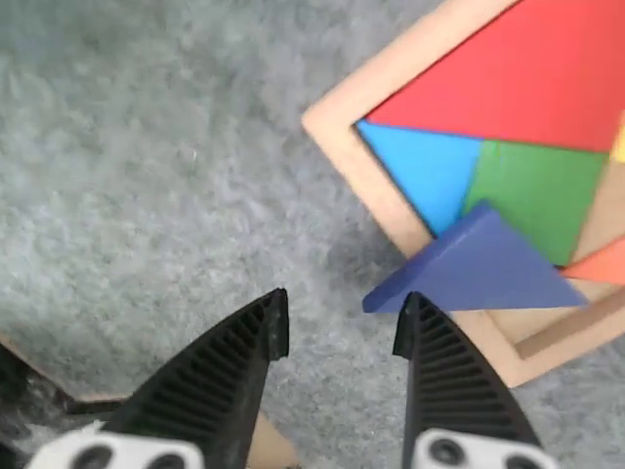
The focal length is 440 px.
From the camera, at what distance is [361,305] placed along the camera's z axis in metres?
0.16

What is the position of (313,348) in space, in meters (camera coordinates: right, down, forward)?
(0.002, 0.046, 0.171)

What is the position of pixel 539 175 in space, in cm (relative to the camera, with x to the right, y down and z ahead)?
(7.1, -1.7, 13.7)

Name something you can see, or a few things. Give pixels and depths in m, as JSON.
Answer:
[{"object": "carpet", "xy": [147, 148], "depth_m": 0.136}, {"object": "tray", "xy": [330, 123], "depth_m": 0.128}, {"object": "dark blue triangle", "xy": [479, 269], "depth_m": 0.139}]

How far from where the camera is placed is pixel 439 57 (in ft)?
0.40

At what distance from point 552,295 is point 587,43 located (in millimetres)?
77

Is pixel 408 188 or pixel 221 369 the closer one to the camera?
pixel 221 369

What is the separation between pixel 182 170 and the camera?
0.458 ft

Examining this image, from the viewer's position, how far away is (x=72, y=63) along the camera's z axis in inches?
4.92

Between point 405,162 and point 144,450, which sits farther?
point 405,162

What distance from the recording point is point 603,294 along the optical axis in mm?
156

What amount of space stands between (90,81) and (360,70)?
77mm

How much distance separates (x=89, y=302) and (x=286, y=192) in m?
0.08

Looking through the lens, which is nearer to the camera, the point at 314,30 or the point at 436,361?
the point at 436,361

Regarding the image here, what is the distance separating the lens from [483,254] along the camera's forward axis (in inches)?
5.38

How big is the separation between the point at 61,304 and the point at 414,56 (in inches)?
5.67

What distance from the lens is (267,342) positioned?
0.381 feet

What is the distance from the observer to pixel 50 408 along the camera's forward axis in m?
0.18
